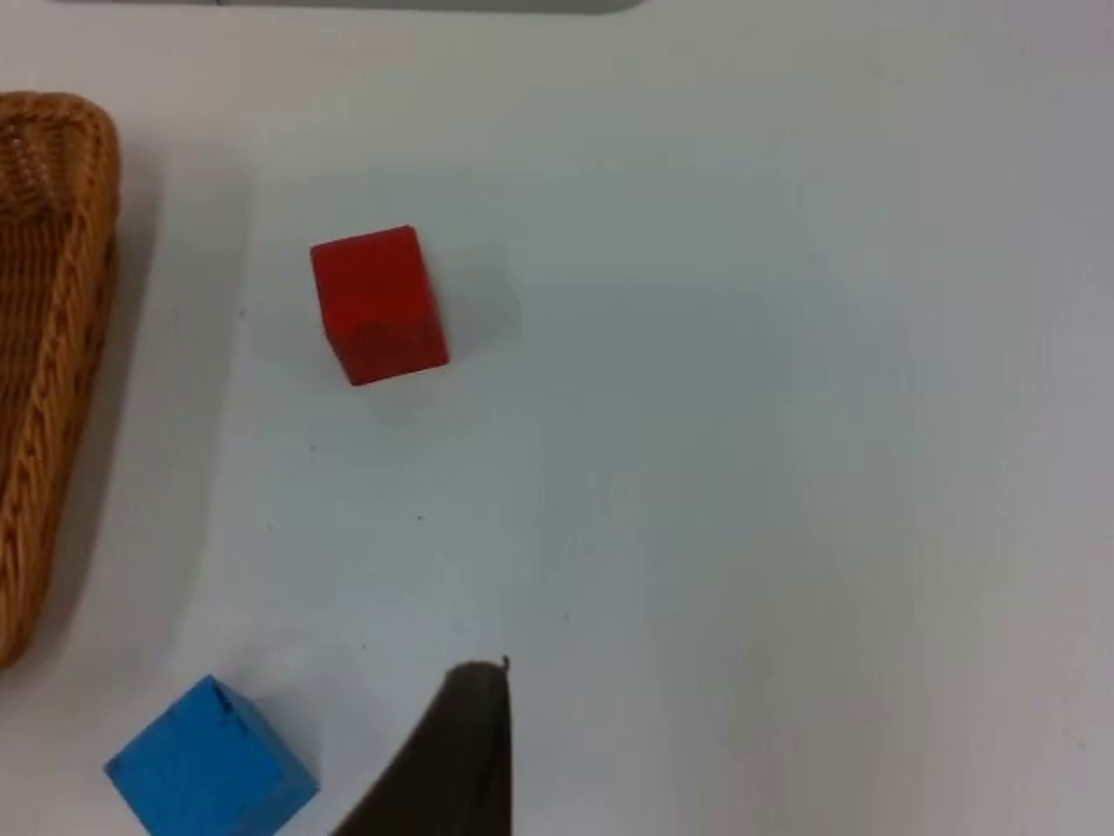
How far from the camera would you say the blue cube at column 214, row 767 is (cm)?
38.4
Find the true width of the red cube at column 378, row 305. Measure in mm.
50
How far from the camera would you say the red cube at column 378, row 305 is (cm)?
46.2
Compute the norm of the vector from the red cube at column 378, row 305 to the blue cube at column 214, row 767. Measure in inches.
7.8
